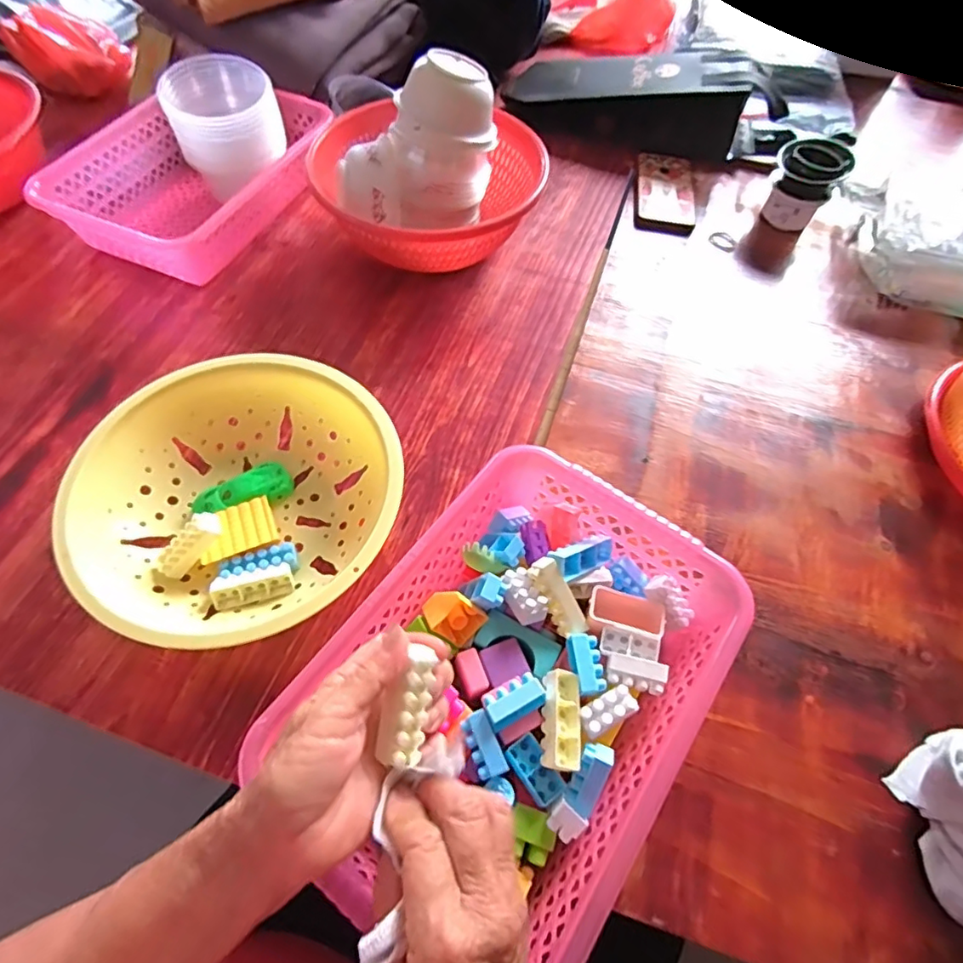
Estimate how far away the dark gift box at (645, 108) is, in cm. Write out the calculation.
Edge pixels: (506, 108), (787, 108)
Actual size across the view ≈ 39.8 cm
Apparent size = 787 - 506 = 281 px
Focal length ≈ 560 px
Distance = focal length * actual size / apparent size = 560 * 39.8 / 281 = 79.3 cm
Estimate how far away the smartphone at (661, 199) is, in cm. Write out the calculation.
Edge pixels: (664, 156), (664, 232)
Actual size across the view ≈ 10.3 cm
Apparent size = 232 - 156 = 76 px
Distance = focal length * actual size / apparent size = 560 * 10.3 / 76 = 75.9 cm
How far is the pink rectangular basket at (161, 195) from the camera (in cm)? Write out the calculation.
Edge pixels: (25, 185), (306, 183)
Actual size across the view ≈ 33.4 cm
Apparent size = sqrt((306 - 25)^2 + (185 - 183)^2) = 281 px
Distance = focal length * actual size / apparent size = 560 * 33.4 / 281 = 66.6 cm
